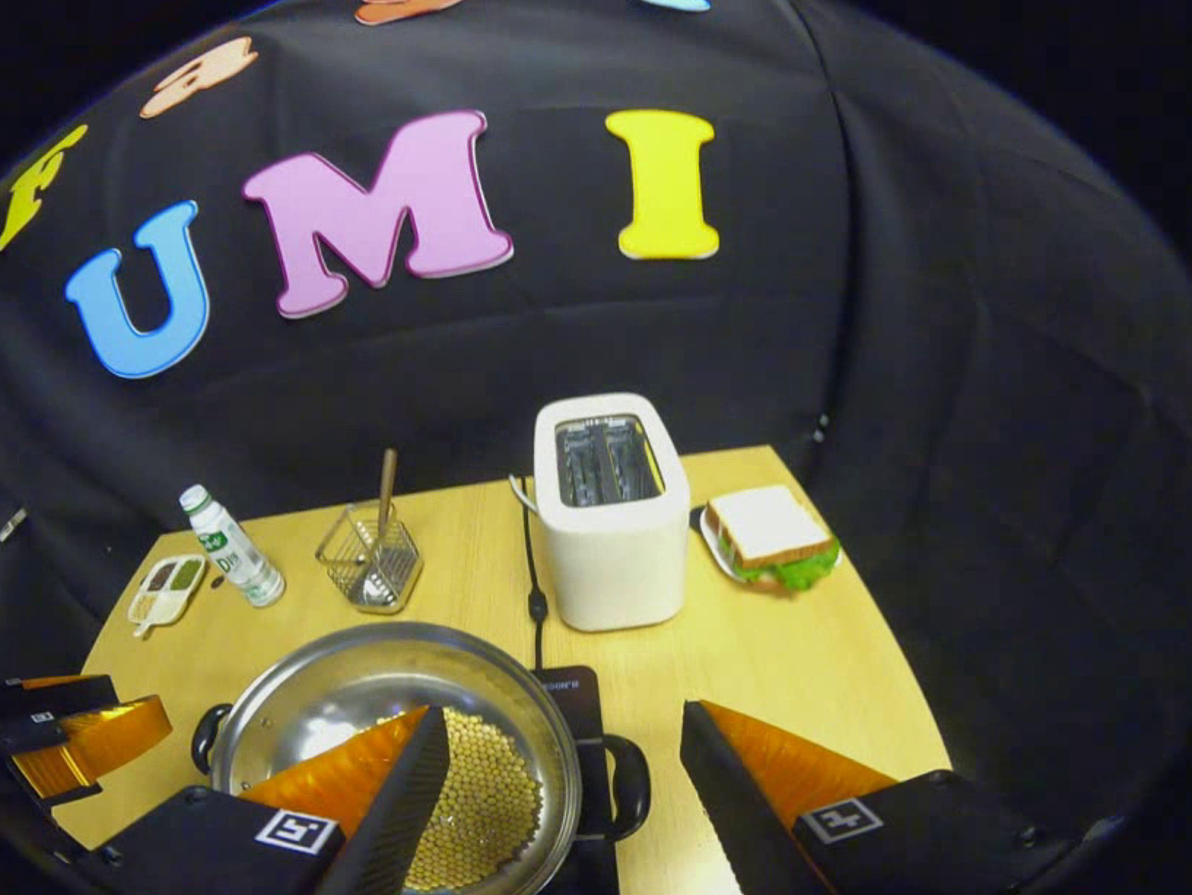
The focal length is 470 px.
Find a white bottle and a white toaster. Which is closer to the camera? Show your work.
White bottle: at (228, 546), depth ≈ 48.0 cm
White toaster: at (610, 473), depth ≈ 38.9 cm
Depths: 38.9 < 48.0
Answer: white toaster
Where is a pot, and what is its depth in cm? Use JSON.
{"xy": [390, 666], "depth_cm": 33.4}
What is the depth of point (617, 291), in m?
0.628
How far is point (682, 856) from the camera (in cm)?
24.9
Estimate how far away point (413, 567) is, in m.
0.543
